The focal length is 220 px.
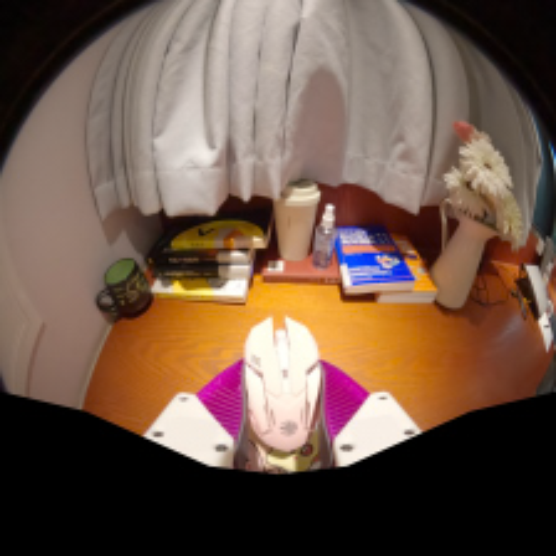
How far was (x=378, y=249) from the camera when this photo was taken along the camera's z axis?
0.44m

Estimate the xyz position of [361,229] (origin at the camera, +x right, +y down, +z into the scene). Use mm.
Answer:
(206, -119, 507)

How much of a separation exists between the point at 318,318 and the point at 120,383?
1.270ft

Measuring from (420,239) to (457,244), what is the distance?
210mm

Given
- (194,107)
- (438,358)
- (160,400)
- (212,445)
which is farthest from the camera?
(438,358)

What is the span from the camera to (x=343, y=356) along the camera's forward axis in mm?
323

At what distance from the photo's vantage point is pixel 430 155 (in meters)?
0.29

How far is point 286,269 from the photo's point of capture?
44.6 centimetres

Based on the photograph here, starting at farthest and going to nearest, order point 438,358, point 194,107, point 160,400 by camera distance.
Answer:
point 438,358 > point 160,400 > point 194,107

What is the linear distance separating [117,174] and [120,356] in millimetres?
351

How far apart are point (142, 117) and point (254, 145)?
179 mm

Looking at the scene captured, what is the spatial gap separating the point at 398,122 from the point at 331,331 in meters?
0.39

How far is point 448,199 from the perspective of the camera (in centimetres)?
34.8

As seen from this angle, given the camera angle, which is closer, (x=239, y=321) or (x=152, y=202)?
(x=152, y=202)

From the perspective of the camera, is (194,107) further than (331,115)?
No

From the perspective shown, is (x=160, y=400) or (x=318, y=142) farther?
(x=318, y=142)

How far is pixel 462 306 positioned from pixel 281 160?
1.688 feet

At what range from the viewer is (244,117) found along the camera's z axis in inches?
9.10

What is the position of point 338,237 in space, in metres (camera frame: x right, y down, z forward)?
(0.142, -0.095, 0.494)

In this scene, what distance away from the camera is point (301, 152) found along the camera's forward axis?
31.4 cm

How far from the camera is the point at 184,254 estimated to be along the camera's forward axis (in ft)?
1.37

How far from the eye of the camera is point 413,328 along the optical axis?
1.149 feet

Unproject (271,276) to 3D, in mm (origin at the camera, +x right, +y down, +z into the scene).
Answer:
(-14, -1, 441)
